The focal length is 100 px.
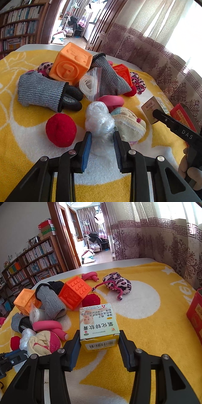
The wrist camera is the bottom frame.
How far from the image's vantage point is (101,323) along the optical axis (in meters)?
0.110

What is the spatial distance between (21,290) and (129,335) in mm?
2388

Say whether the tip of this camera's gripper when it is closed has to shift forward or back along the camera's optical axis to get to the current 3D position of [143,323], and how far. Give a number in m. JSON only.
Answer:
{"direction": "forward", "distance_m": 0.037}

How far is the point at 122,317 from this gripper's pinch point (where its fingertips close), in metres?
0.075

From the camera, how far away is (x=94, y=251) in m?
3.731

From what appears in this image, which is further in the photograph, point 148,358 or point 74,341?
point 74,341

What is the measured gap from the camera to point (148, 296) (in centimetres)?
21.8

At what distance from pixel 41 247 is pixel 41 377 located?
1.833m

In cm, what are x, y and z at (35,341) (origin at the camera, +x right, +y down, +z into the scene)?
(-10.4, 6.0, 11.7)

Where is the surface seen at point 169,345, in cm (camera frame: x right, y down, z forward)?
(11.3, 6.7, 11.5)

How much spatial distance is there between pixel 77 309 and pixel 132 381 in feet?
0.648

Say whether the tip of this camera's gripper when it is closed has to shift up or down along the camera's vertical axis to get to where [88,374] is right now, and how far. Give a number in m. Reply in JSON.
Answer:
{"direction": "down", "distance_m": 0.062}

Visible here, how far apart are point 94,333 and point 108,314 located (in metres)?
0.033

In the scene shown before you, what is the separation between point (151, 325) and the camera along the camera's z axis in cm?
15.6

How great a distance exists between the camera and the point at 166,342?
0.121m

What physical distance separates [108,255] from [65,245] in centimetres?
226.8

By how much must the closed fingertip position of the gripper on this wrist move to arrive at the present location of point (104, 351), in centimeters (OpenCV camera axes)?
(0.7, 3.4, 1.1)

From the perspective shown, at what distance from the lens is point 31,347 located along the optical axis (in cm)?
10.4

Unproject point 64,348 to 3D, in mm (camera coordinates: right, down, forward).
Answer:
(-36, 44, 81)

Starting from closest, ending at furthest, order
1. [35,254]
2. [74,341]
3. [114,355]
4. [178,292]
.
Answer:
[74,341], [114,355], [178,292], [35,254]

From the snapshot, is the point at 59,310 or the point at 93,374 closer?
the point at 93,374

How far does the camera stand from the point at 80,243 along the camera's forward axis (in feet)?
10.609

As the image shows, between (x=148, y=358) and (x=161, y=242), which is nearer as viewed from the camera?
(x=148, y=358)

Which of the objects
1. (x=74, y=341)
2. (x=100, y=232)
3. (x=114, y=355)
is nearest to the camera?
(x=74, y=341)

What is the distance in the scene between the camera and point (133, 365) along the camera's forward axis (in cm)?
6.2

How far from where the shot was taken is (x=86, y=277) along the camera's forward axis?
340 millimetres

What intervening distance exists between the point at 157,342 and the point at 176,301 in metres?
0.131
